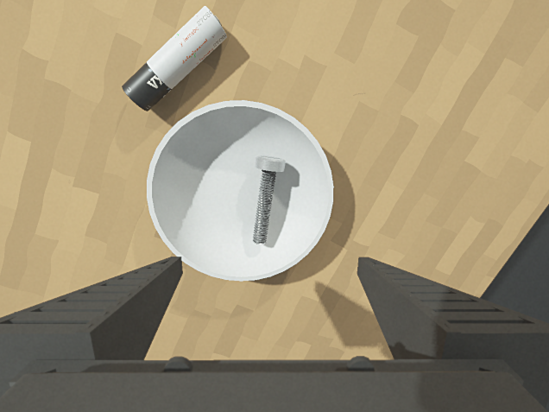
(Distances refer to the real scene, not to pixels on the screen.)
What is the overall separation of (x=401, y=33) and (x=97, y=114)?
198 millimetres

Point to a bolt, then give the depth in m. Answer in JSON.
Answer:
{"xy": [265, 194], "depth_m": 0.172}

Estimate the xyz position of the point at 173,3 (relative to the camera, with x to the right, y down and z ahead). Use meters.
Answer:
(-0.059, -0.117, 0.158)

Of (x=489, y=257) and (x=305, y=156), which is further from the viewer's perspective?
(x=489, y=257)

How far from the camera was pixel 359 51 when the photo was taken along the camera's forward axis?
0.17m

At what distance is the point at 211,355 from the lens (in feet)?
0.75

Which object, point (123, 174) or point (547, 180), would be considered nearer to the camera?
point (123, 174)

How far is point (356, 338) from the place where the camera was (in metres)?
0.23

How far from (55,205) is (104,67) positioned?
9.7cm

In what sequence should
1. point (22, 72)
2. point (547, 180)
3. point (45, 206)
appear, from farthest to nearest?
point (547, 180)
point (45, 206)
point (22, 72)

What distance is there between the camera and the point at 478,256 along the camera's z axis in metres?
0.22

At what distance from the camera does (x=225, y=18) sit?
16.2 cm

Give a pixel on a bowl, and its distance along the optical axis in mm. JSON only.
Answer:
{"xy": [224, 190], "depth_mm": 186}

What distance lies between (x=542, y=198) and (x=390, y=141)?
0.13 meters

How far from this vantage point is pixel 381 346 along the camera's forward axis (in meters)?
0.24

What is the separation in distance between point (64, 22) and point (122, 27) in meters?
0.03

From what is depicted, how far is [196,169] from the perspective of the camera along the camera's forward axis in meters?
0.18

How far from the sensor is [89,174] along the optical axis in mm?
181

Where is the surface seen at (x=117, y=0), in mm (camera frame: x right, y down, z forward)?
(-89, -117, 155)

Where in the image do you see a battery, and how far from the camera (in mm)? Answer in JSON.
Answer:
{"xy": [175, 60], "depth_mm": 150}
